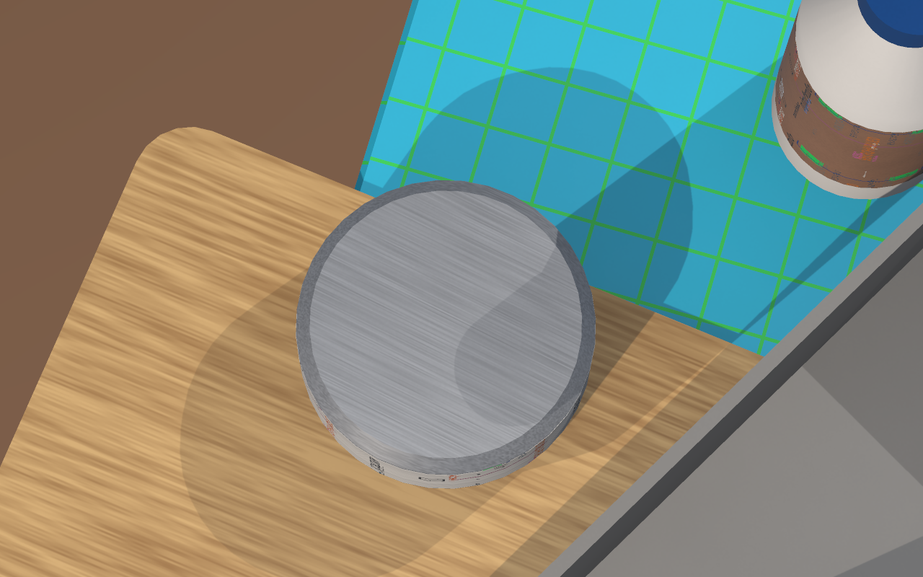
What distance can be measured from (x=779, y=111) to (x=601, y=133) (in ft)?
0.182

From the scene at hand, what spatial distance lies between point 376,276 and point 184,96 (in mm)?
881

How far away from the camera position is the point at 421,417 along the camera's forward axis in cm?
110.7

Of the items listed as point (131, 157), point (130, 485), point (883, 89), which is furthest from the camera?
point (131, 157)

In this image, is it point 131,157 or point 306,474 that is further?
point 131,157

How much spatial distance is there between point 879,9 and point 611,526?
156 millimetres

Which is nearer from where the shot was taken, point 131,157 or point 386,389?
point 386,389

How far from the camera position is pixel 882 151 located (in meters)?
1.100

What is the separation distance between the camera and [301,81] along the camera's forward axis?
6.513 ft

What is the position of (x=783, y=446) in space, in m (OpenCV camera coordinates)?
(0.093, 0.046, 1.138)

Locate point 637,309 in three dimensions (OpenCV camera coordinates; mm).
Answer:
(51, 6, 1149)

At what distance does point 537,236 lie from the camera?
111.8cm

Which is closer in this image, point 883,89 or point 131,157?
point 883,89

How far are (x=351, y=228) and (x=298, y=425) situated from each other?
2.50 inches

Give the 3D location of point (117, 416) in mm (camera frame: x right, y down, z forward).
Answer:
(-100, 37, 1143)

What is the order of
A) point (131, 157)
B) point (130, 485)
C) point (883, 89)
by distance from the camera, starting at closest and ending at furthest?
point (883, 89) < point (130, 485) < point (131, 157)

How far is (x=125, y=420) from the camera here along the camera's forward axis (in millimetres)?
1142

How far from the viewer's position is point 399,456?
1106 millimetres

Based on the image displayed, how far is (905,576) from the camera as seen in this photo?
1.131 m

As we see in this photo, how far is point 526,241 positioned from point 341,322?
57 mm

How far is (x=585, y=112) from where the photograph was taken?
116.4cm

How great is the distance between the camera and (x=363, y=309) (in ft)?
3.653

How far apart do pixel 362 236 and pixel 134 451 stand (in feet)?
0.307
